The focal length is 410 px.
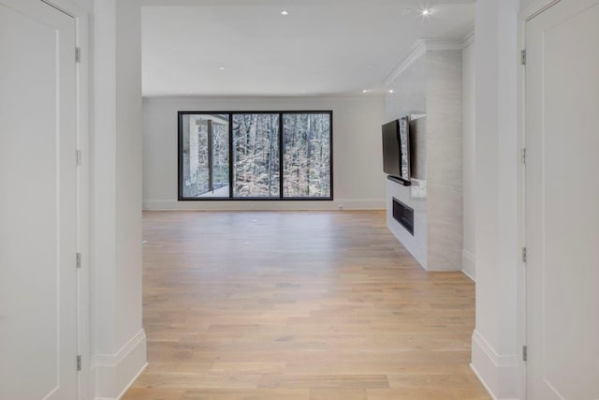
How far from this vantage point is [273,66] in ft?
22.4

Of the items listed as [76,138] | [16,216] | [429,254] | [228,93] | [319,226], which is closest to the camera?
[16,216]

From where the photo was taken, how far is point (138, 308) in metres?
2.58

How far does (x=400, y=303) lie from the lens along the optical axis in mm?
3891

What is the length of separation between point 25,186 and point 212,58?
5046mm

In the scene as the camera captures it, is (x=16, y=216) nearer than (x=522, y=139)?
Yes

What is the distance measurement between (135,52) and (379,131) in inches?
353

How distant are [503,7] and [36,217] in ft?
8.43

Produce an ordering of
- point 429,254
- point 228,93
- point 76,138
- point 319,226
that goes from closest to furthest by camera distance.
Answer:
point 76,138 < point 429,254 < point 319,226 < point 228,93

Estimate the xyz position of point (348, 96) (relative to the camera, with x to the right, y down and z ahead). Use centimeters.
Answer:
(128, -268, 1059)

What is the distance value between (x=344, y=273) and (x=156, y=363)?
8.86 ft

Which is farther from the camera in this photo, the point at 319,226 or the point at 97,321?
the point at 319,226

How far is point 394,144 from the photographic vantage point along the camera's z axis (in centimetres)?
657

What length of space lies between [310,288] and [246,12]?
2996mm

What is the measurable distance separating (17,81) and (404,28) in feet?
13.6

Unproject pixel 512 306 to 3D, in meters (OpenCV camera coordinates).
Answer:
(1.17, 0.59, 2.24)

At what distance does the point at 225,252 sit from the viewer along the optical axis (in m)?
6.07

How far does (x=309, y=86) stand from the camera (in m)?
8.95

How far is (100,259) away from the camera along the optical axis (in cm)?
226

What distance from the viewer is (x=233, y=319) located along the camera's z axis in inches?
137

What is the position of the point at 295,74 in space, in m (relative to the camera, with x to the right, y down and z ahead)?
(-0.08, -2.33, 7.55)

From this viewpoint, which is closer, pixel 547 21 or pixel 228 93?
pixel 547 21

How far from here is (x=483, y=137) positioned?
8.01ft
